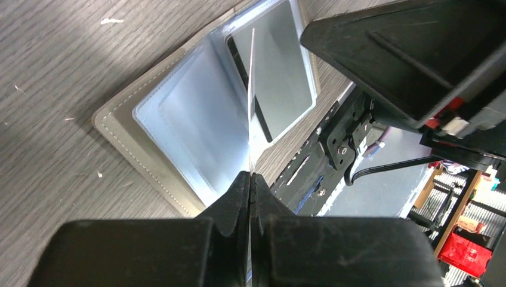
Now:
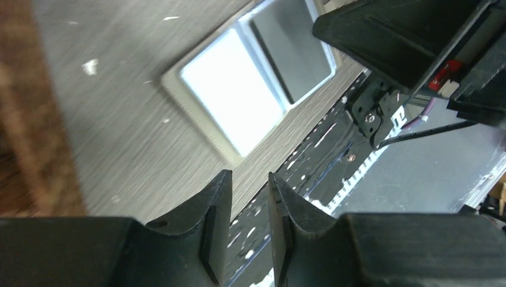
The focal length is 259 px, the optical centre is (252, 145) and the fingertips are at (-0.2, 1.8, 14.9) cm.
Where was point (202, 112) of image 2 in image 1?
[160, 160]
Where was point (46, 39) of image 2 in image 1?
out of view
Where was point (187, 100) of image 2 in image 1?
[134, 145]
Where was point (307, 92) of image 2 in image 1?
[286, 128]
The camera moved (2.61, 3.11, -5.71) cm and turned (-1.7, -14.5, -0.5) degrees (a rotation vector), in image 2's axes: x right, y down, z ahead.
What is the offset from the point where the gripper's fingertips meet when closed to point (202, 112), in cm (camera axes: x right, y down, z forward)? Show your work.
Match in image 1: (160, 160)
Lens distortion: small
Without the rotation = (160, 160) rotated by (1.7, 14.5, 0.5) degrees = (229, 151)
Disparity in y = 151 − 112 = 39 px
Pixels from centre = 151 − 145 = 6 px
Depth = (focal length × move down − pixels from centre × move ahead) ÷ disparity = (259 × 3.11 − 6 × (-5.71)) ÷ 39 = (805.49 − (-34.26)) ÷ 39 = 839.75 ÷ 39 = 21.5 cm
Right of the camera = (x − centre x) × depth ÷ focal length = (202 − 252) × 21.5 ÷ 259 = -4.2 cm
Down from the camera = (y − centre y) × depth ÷ focal length = (112 − 145) × 21.5 ÷ 259 = -2.7 cm
From the fingertips = (right, down, depth) − fingertips = (-4.2, -2.7, 21.5) − (-0.2, 1.8, 14.9) = (-4.0, -4.5, 6.6) cm
Between the fingers? no
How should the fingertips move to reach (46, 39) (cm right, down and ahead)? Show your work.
Match in image 1: out of view, so can't triangulate
Estimated depth ≈ 15.8 cm
Right of the camera ≈ -12.8 cm
Down from the camera ≈ -6.5 cm
From the fingertips = (right, down, depth) − fingertips = (-12.8, -6.5, 15.8) − (-0.2, 1.8, 14.9) = (-12.6, -8.3, 0.9) cm
Between the fingers? no
